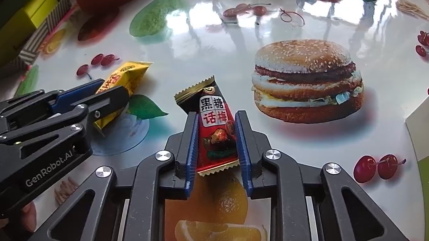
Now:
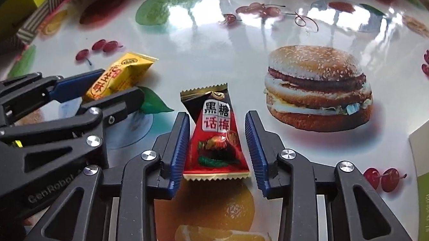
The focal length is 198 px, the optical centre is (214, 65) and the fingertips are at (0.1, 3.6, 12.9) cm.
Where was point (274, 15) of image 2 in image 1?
[260, 14]
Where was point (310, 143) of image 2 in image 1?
[299, 136]
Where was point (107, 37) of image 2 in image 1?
[104, 52]
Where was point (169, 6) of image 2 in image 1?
[160, 16]
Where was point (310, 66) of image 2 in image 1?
[297, 60]
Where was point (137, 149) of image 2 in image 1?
[137, 152]
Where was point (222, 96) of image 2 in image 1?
[213, 90]
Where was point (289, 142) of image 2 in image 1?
[277, 138]
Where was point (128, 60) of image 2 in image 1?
[126, 68]
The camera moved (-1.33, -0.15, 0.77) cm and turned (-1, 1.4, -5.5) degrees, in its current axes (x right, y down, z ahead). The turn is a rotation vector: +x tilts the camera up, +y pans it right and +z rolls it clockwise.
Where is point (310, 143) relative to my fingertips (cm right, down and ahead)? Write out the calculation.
In image 1: (299, 136)
Lens distortion: too large to triangulate
Estimated depth ≈ 11.2 cm
Right of the camera ≈ 6.2 cm
Down from the camera ≈ 5.1 cm
From the fingertips = (right, down, depth) - fingertips = (6.2, 5.1, 11.2) - (0.1, 3.6, 12.9) = (6.1, 1.5, -1.7) cm
If I closed now, would that point be between the fingertips? no
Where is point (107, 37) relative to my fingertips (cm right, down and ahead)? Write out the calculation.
In image 1: (104, 52)
Lens distortion: too large to triangulate
Estimated depth ≈ 21.1 cm
Right of the camera ≈ -12.9 cm
Down from the camera ≈ -3.4 cm
From the fingertips = (right, down, depth) - fingertips = (-12.9, -3.4, 21.1) - (0.1, 3.6, 12.9) = (-13.0, -7.0, 8.2) cm
If I closed now, would that point be between the fingertips? no
